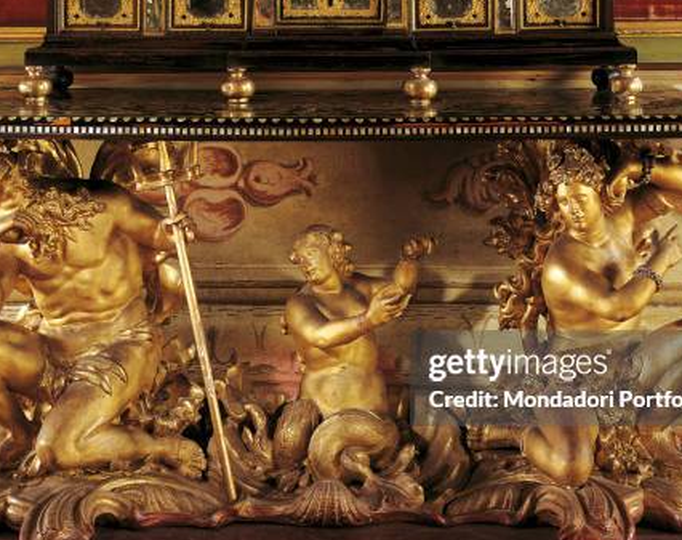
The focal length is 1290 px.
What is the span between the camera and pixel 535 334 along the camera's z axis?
4535 millimetres

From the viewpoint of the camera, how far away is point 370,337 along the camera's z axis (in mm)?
4456

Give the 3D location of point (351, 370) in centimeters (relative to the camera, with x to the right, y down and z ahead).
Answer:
(4, 35, 442)

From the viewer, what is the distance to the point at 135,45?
468cm

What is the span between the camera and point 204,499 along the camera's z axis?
431 cm

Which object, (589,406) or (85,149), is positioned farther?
(85,149)

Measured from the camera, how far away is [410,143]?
5157 mm

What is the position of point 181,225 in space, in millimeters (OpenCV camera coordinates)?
(-525, -148, 4229)

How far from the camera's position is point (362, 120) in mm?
3922

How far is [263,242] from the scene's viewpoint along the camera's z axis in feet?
17.3

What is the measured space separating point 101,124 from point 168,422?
3.60ft

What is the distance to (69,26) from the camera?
469cm

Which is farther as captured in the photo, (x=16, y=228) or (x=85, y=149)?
(x=85, y=149)

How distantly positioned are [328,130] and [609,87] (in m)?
1.26

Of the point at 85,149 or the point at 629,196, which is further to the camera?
the point at 85,149

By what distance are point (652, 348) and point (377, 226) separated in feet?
4.25

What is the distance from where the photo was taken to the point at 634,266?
4.30 metres

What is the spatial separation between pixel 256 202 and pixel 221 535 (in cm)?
154

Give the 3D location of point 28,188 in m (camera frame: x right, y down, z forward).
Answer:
(-1.02, -0.27, 4.17)

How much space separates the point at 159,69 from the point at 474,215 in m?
1.39

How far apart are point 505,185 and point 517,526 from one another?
3.87 ft
